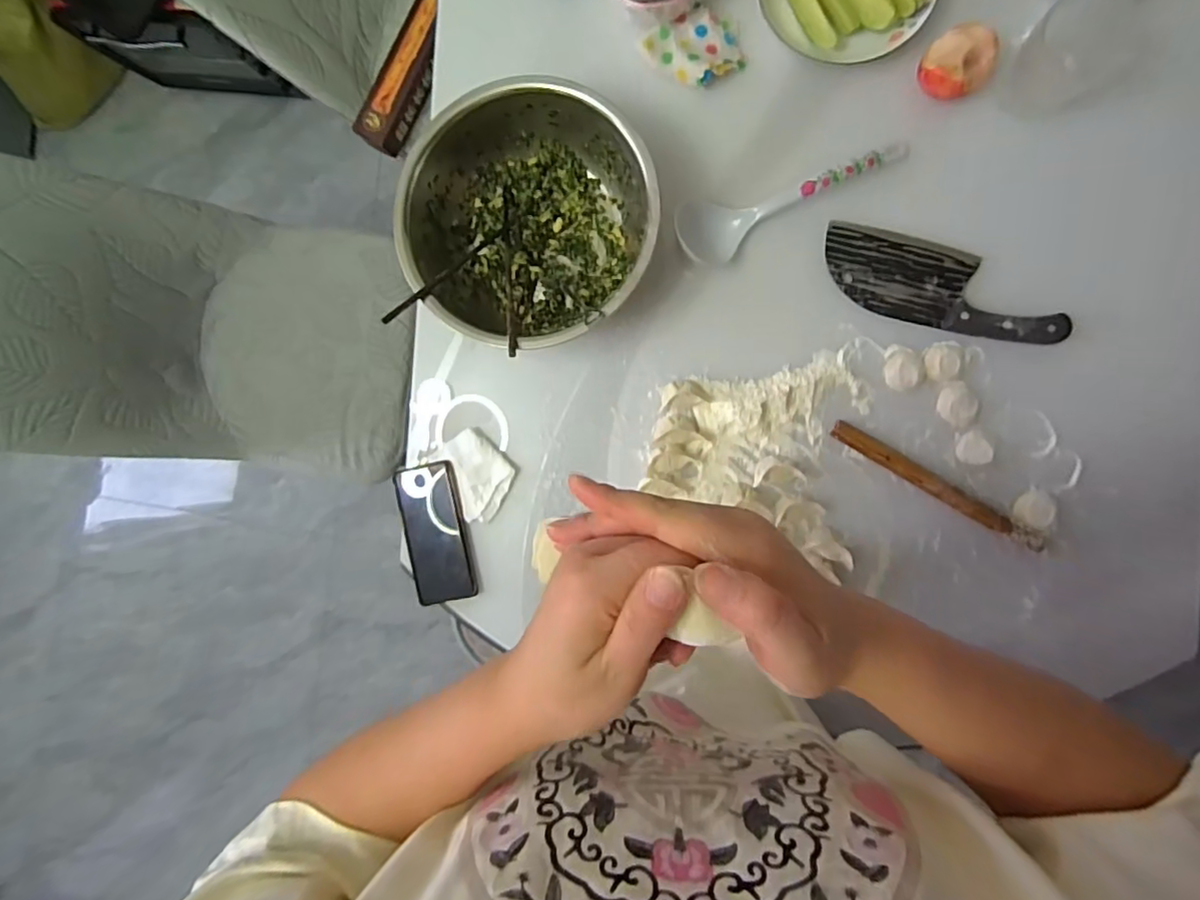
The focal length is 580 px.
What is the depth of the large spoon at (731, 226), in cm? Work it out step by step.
Edge pixels: (674, 223), (906, 155)
True size across the view: about 25.5 cm
Size in the image = sqrt((906 - 674)^2 + (223 - 155)^2) = 242 px
Distance from the camera = focal length * true size / size in the image = 580 * 25.5 / 242 = 61.1 cm
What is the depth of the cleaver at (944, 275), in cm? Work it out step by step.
Edge pixels: (825, 257), (1071, 320)
True size across the view: about 26.1 cm
Size in the image = sqrt((1071 - 825)^2 + (320 - 257)^2) = 254 px
Distance from the camera = focal length * true size / size in the image = 580 * 26.1 / 254 = 59.6 cm
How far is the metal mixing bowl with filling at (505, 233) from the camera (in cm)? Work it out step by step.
Edge pixels: (513, 78), (513, 356)
True size across the view: about 29.6 cm
Size in the image = 356 - 78 = 278 px
Distance from the camera = focal length * true size / size in the image = 580 * 29.6 / 278 = 61.8 cm
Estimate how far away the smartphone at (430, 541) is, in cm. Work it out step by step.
Edge pixels: (421, 464), (452, 601)
True size across the view: about 16.5 cm
Size in the image = sqrt((452 - 421)^2 + (601 - 464)^2) = 140 px
Distance from the camera = focal length * true size / size in the image = 580 * 16.5 / 140 = 68.4 cm
